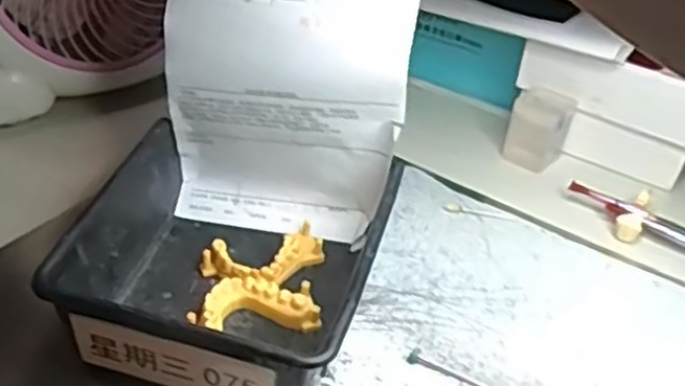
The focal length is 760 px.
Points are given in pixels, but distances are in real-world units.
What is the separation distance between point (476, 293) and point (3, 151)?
1.145 ft

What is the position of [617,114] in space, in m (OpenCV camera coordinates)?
(0.193, -0.054, 0.594)

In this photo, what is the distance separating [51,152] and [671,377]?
43.8 cm

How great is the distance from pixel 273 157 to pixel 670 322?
0.853 ft

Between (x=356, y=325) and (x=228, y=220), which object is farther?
(x=228, y=220)

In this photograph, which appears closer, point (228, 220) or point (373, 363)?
point (373, 363)

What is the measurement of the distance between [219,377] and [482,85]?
40.6 cm

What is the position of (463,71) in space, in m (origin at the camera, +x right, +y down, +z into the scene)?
(0.101, -0.103, 0.699)

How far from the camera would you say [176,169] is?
0.513 metres

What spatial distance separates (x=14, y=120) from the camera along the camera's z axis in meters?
0.597

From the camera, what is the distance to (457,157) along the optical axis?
0.623 meters

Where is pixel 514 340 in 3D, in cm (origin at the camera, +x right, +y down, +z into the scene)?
(9.8, 8.7, 45.9)

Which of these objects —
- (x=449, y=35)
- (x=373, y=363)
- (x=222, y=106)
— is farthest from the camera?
(x=449, y=35)

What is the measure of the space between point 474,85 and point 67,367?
1.431ft

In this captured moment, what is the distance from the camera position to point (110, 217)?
1.426 feet

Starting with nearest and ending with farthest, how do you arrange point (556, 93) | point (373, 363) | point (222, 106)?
1. point (373, 363)
2. point (222, 106)
3. point (556, 93)

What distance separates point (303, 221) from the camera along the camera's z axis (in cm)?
51.1

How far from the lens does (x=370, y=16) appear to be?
1.463ft

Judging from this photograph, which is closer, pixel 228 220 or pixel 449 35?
pixel 228 220

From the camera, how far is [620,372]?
444 millimetres

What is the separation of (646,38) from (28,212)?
1.429 ft

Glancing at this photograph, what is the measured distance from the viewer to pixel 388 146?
476mm

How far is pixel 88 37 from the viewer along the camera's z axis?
611 mm
